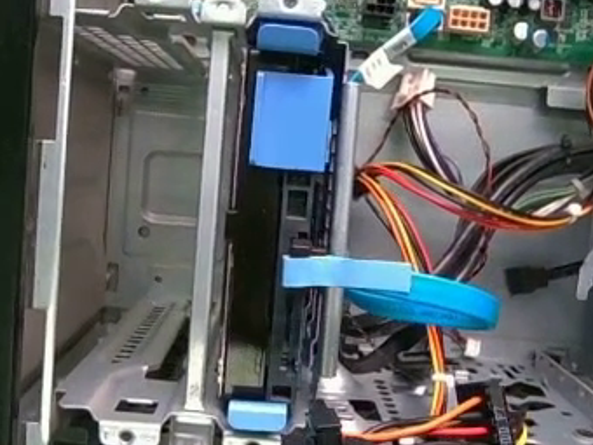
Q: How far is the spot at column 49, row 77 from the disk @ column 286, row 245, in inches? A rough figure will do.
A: 3 in.
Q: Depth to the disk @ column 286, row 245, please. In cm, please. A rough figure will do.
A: 19 cm.
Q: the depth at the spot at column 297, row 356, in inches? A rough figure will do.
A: 8 in.
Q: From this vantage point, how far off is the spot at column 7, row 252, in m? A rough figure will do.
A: 0.17 m.
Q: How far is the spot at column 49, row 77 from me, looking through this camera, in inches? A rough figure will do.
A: 7 in.
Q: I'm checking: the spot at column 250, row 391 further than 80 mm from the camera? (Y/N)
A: Y.
